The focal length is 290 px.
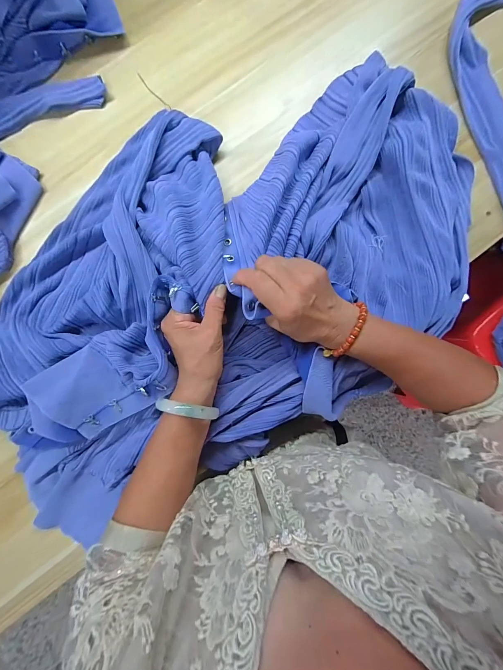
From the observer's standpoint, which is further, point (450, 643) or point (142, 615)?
point (142, 615)

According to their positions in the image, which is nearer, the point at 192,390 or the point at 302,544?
the point at 302,544

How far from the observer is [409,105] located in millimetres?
350

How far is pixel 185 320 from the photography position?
1.013ft

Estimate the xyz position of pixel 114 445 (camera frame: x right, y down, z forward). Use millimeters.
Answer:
(-178, 134, 373)

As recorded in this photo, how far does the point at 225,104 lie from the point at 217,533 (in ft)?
1.756

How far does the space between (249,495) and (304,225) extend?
1.043ft

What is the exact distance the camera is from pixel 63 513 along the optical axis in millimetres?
377

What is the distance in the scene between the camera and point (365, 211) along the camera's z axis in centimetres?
39.4

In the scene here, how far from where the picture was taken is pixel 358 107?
1.136ft

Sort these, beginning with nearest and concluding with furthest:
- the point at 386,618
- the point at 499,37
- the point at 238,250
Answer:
the point at 386,618, the point at 238,250, the point at 499,37

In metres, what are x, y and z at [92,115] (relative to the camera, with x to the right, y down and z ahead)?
(-0.230, -0.319, 0.357)

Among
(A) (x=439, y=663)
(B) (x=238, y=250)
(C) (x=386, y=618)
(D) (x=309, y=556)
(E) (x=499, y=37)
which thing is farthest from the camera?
(E) (x=499, y=37)

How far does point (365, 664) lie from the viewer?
187 millimetres

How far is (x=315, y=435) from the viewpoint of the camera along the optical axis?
0.473 meters

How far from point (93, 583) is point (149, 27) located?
68.6 cm

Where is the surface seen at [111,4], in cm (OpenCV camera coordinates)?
(-20.8, -49.1, 34.8)

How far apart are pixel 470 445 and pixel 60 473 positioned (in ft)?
1.484

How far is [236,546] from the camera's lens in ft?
0.921

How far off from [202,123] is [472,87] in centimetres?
40.0

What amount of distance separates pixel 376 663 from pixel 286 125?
530mm

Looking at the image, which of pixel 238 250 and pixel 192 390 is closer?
pixel 192 390

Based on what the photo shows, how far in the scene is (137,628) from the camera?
0.695ft
